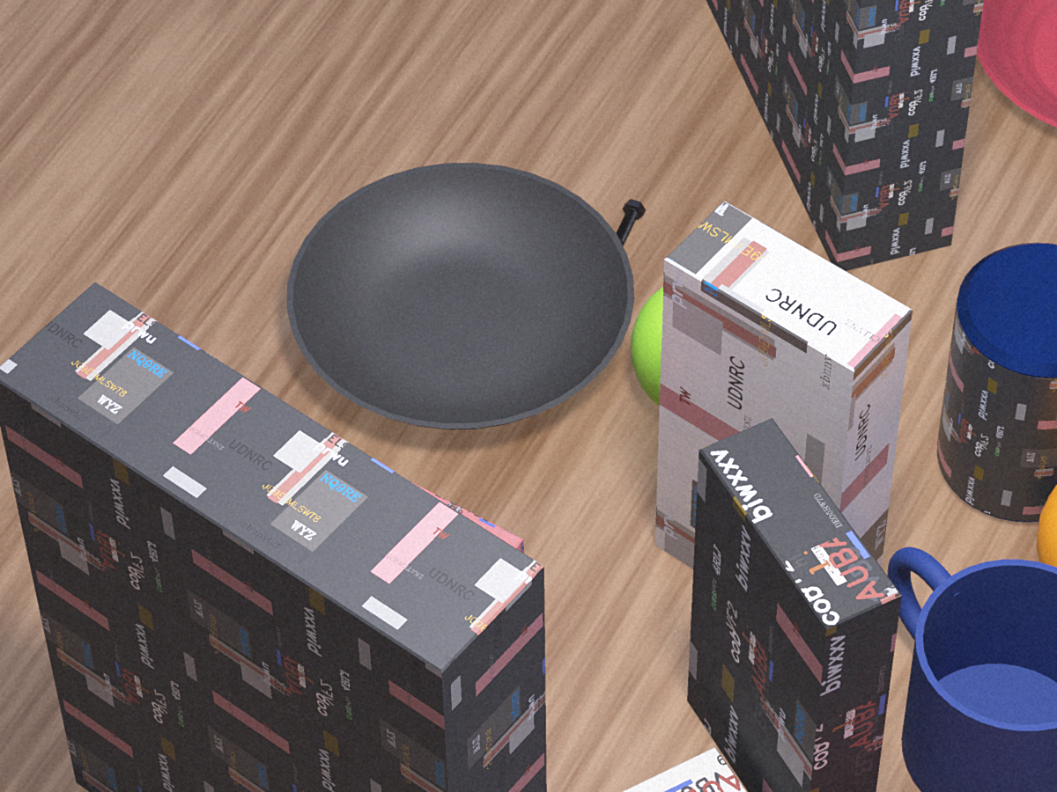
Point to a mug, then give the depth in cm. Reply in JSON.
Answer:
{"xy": [983, 668], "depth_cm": 146.2}

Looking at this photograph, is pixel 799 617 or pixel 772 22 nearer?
pixel 799 617

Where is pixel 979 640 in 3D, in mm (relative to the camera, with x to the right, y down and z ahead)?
(189, 103, 1447)

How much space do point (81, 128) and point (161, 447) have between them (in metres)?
0.497

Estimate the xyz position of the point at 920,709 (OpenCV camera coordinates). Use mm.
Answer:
(159, 127, 1393)

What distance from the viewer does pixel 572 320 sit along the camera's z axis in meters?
1.579

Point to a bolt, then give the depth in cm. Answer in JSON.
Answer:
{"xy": [629, 218], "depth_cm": 161.7}

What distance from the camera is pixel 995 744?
4.487 feet

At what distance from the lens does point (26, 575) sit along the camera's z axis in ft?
4.926

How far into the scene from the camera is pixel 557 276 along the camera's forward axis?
1595 mm

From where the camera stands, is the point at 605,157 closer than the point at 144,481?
No

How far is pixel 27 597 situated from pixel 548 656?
228 millimetres

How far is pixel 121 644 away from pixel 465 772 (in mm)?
170

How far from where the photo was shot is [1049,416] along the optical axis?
145.0 centimetres

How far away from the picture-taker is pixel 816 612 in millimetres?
1271

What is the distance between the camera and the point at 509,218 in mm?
1609

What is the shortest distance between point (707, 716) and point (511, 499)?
14.8 cm

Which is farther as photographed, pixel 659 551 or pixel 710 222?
pixel 659 551

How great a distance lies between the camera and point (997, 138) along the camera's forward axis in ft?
5.432
